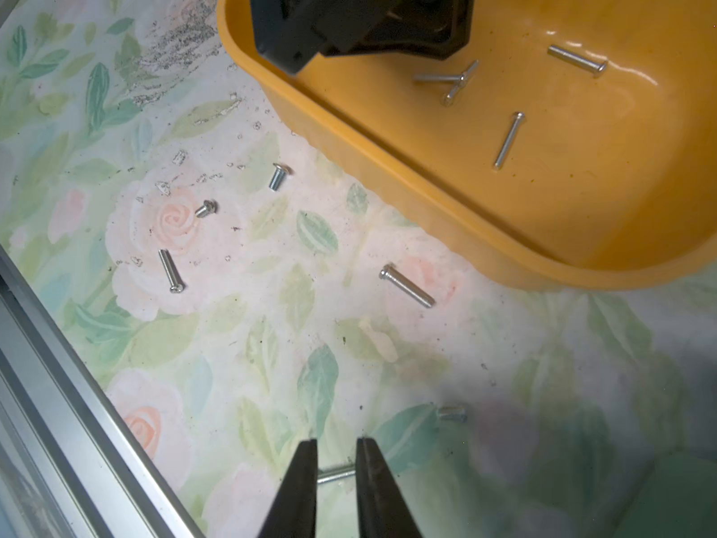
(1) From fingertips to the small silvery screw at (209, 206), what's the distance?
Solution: 0.173 m
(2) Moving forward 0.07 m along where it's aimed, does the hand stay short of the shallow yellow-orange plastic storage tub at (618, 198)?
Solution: yes
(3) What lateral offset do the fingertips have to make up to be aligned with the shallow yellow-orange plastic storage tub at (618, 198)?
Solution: right: 0.156 m
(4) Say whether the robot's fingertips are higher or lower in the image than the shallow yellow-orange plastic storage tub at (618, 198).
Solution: lower
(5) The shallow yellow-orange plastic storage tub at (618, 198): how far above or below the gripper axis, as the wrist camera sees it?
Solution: up: 0.051 m
